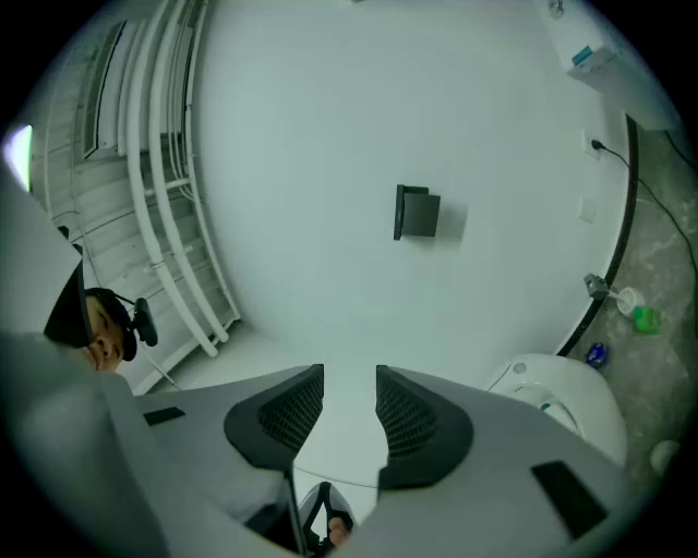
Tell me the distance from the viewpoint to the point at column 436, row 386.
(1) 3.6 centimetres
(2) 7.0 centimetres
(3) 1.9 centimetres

2

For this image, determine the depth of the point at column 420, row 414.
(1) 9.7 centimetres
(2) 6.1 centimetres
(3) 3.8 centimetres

2

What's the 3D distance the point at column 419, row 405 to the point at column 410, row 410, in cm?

1.0 centimetres

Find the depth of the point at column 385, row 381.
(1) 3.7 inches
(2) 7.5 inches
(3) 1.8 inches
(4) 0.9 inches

1

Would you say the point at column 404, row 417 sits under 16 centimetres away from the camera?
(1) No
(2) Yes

2

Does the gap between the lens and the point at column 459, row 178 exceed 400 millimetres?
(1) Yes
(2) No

2

